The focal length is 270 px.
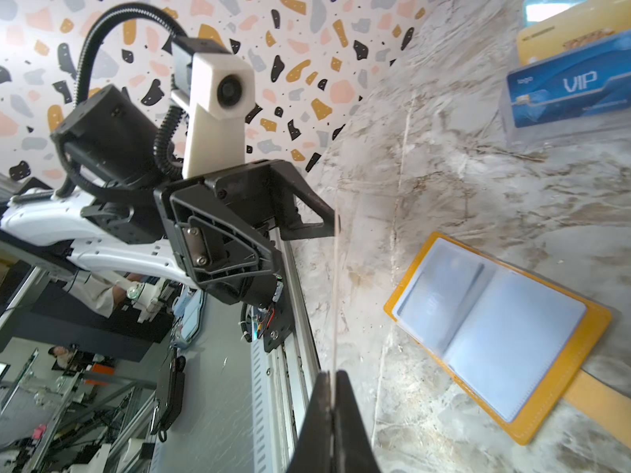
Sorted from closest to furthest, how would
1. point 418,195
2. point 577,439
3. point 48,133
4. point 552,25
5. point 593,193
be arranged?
point 577,439 → point 593,193 → point 552,25 → point 418,195 → point 48,133

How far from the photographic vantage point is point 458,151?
1.068 feet

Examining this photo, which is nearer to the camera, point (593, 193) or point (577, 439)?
point (577, 439)

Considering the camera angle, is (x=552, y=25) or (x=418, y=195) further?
(x=418, y=195)

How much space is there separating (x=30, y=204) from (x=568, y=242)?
56.8 cm

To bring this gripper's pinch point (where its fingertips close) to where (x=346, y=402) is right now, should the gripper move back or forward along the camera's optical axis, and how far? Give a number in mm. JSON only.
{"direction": "back", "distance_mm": 19}

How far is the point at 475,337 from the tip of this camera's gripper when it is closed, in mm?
179

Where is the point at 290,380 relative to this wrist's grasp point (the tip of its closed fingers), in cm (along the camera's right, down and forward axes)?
(-4.0, 14.0, 28.4)

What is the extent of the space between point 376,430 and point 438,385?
0.252ft

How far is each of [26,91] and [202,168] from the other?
62.2cm

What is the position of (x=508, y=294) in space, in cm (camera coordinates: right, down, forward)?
(16.0, 4.5, 21.0)

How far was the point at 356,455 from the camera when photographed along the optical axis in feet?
0.197

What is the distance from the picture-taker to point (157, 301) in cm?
123.4

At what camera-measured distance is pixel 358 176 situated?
0.476 meters

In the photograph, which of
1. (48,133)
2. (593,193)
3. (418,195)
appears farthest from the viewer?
(48,133)

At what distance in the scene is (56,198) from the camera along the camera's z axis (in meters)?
0.327

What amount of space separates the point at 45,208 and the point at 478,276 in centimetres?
47.3

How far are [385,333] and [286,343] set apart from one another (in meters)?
0.187

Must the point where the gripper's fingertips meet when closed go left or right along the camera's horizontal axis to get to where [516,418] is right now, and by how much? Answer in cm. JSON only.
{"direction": "right", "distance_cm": 13.5}

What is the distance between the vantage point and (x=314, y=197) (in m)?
0.199

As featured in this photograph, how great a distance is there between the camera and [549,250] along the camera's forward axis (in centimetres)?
20.7

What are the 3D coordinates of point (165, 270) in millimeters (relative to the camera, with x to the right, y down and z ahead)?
(-218, 46, 406)

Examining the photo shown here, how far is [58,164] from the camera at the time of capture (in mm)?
616

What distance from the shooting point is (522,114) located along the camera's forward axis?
0.255 meters

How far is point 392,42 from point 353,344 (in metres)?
0.637

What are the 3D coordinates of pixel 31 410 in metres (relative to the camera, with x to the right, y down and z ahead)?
(-2.455, 1.416, 2.492)
